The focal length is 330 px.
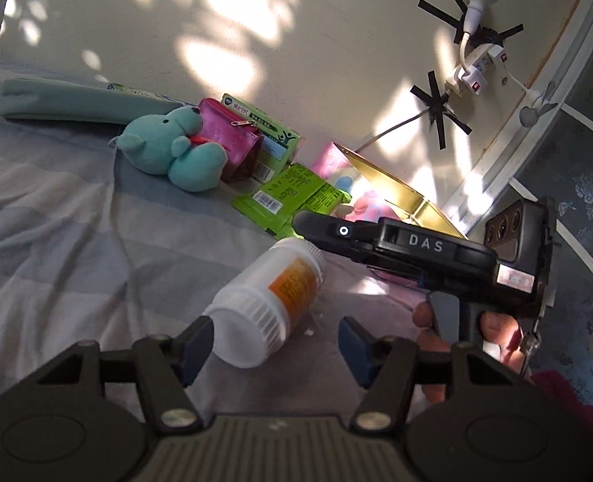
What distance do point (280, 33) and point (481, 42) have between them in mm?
436

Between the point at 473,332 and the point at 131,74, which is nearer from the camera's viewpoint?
the point at 473,332

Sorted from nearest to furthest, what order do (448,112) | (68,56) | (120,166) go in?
(120,166)
(68,56)
(448,112)

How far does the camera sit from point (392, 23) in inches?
19.81

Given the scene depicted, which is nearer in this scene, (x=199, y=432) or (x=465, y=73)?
(x=199, y=432)

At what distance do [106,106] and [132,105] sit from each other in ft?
0.096

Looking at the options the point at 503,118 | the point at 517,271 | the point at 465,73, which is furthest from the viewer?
the point at 503,118

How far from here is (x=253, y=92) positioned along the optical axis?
53.2 cm

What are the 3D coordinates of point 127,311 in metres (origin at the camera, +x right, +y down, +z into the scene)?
(-0.100, 0.042, 0.176)

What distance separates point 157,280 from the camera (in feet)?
0.684

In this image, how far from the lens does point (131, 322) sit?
17.3cm

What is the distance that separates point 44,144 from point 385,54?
1.892ft

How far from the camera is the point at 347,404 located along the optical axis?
0.217m

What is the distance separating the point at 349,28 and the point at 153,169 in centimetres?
44.0

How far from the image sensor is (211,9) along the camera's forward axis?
1.355ft

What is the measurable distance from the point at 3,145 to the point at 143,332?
22.8 cm

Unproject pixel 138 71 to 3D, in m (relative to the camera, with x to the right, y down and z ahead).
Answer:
(-0.252, -0.279, 0.443)

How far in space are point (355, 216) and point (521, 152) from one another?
64.2 cm

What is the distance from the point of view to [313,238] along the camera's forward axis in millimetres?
224

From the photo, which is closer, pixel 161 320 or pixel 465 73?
pixel 161 320

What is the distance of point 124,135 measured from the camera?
259mm

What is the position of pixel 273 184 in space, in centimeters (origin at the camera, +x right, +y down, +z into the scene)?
(-2.6, -6.4, 36.9)

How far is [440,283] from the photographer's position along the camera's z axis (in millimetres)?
211
